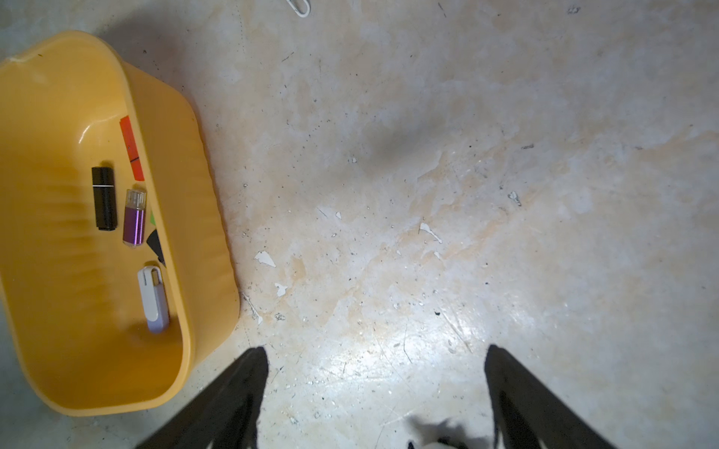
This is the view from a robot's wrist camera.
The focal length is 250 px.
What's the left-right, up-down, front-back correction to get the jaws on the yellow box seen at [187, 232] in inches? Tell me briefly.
5.1in to the left, 0.0in up and 3.7in forward to reach the yellow box seen at [187, 232].
